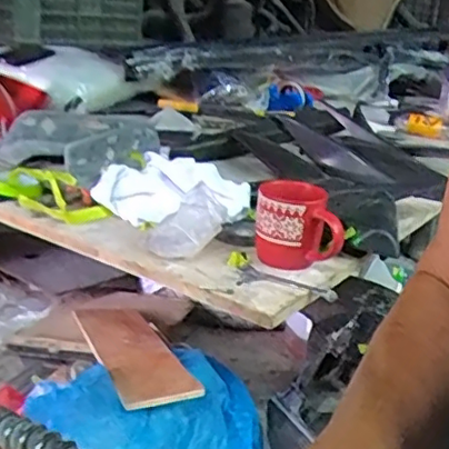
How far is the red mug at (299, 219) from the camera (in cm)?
90.2
